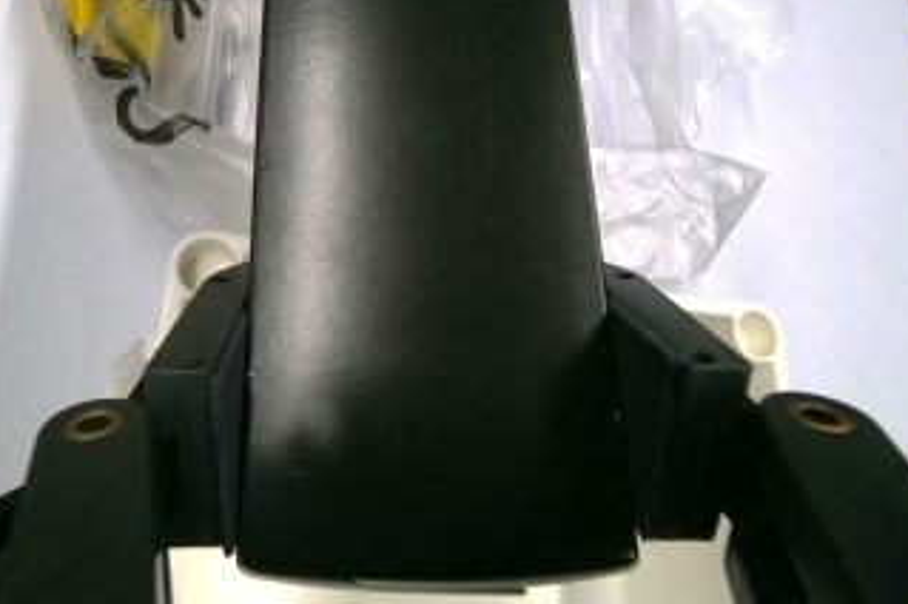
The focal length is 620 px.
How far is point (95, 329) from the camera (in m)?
0.226
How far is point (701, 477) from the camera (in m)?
0.072
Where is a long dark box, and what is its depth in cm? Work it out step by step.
Pixel: (436, 468)
Endpoints: (254, 250), (599, 250)
Span in pixels = 599 - 254 = 345 px
Physical span ≈ 4.8 cm
Distance from the camera = focal length × physical span / span in pixels = 620 × 4.8 / 345 = 8.6 cm
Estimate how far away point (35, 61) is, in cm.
24.5
